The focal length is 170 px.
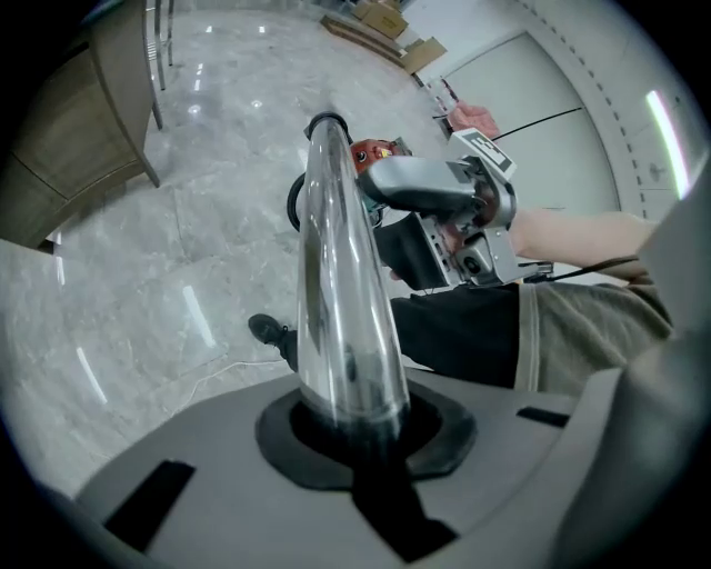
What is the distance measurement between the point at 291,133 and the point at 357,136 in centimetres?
54.5

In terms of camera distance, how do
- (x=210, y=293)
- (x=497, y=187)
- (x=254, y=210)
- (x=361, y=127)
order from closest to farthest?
(x=497, y=187), (x=210, y=293), (x=254, y=210), (x=361, y=127)

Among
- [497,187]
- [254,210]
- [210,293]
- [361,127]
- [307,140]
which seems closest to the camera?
[497,187]

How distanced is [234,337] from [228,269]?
0.950 ft

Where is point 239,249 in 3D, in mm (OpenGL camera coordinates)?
(-519, 146, -638)

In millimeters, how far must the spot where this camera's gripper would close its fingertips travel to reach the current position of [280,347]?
689

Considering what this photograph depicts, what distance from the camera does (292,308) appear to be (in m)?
0.76

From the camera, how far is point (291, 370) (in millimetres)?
724

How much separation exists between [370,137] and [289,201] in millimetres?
1106

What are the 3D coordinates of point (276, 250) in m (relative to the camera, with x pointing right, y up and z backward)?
(-0.384, 0.151, -0.731)

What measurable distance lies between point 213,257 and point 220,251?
0.120 feet

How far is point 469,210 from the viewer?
4.79 inches

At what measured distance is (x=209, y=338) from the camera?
21.34 inches

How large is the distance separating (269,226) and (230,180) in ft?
1.00

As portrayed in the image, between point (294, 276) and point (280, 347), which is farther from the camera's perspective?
point (294, 276)

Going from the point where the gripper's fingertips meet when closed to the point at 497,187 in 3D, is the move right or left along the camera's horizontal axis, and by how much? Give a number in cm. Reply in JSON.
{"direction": "right", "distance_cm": 10.4}

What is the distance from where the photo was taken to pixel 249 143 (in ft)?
2.11

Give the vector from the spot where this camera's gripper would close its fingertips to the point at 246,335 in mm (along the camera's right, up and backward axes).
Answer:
(-493, -172, -521)

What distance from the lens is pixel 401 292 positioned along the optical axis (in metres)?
1.18

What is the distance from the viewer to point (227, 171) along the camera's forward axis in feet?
1.95

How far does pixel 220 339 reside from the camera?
22.35 inches

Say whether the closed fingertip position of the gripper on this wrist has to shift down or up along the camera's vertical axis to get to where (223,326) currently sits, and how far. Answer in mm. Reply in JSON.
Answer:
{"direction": "down", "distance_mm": 128}

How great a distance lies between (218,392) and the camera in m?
0.53

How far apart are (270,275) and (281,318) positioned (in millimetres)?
205

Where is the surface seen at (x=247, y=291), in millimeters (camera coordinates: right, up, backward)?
(-481, -38, -650)

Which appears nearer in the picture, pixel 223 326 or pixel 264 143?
pixel 223 326
